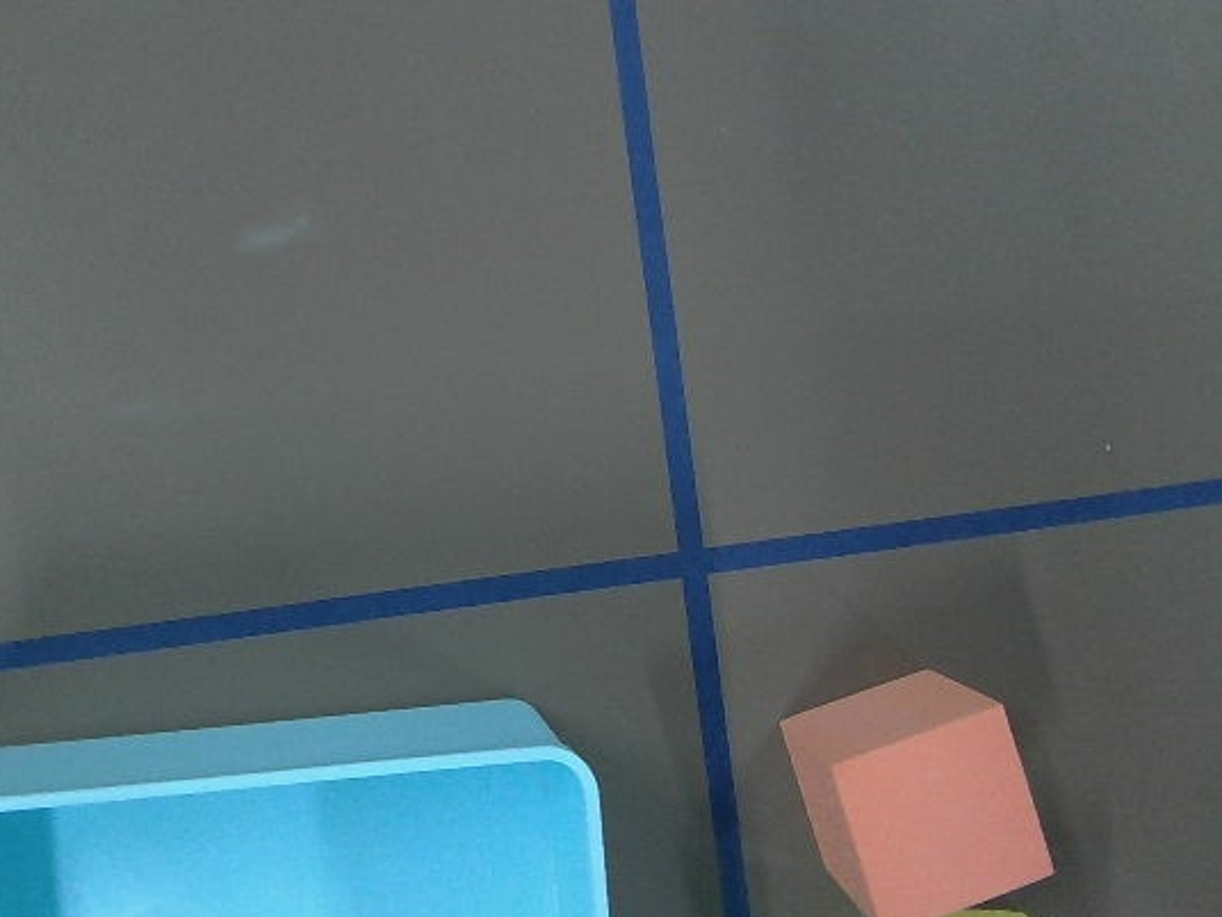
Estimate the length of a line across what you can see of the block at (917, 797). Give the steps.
Physical size ~ 8.2 cm
Edge pixels: (880, 685), (955, 910)
Size in pixels = sqrt((955 - 880)**2 + (910 - 685)**2) = 237 px
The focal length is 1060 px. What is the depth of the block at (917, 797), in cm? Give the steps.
Depth = focal length * physical size / size in pixels = 1060 * 8.2 / 237 = 36.7 cm
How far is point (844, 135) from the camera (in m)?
0.415
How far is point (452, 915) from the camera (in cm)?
40.1
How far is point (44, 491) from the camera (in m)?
0.396
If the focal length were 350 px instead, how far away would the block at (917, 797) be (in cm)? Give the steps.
Depth = focal length * physical size / size in pixels = 350 * 8.2 / 237 = 12.1 cm
